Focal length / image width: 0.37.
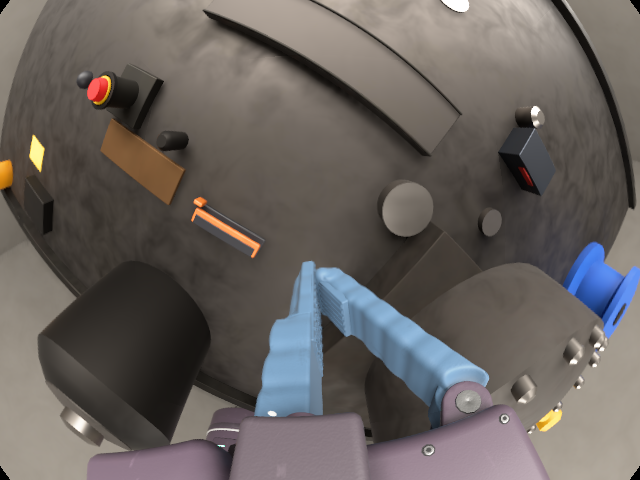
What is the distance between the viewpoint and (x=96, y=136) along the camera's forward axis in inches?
9.66

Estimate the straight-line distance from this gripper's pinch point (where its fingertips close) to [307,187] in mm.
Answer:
138

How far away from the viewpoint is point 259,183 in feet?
0.958

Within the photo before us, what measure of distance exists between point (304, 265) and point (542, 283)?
0.320 m

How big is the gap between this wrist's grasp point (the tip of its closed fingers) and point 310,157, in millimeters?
158

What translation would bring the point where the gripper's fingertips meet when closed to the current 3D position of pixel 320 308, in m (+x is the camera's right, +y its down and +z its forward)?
(0.002, 0.020, -0.023)

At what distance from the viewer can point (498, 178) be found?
28.9cm

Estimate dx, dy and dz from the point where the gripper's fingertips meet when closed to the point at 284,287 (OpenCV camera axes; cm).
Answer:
(-5.2, 3.9, 14.9)

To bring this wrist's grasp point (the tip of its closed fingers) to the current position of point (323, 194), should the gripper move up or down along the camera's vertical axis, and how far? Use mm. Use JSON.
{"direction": "up", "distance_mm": 91}

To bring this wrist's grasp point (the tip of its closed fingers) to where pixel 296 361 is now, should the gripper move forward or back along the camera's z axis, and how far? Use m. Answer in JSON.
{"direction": "back", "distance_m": 0.105}

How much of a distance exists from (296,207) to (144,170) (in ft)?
0.777

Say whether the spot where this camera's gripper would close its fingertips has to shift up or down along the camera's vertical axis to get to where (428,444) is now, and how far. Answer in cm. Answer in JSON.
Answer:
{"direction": "down", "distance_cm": 2.8}

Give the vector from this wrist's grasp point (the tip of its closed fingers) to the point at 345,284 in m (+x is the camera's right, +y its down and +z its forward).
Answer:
(0.019, -0.003, -0.046)

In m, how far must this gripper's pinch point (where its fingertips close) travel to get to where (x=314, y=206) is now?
0.129

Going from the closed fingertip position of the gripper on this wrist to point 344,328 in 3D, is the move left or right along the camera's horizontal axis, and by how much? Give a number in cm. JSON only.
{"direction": "right", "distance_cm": 1.8}

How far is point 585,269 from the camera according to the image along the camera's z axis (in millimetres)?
332

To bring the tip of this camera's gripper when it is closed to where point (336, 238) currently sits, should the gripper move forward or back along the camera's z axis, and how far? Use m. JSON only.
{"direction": "forward", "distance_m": 0.121}

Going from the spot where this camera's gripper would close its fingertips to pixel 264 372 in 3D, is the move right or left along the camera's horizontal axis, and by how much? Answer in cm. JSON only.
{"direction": "left", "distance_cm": 2.3}

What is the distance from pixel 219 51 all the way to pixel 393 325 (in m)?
0.355

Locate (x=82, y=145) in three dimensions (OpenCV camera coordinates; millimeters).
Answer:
(-431, -172, 247)
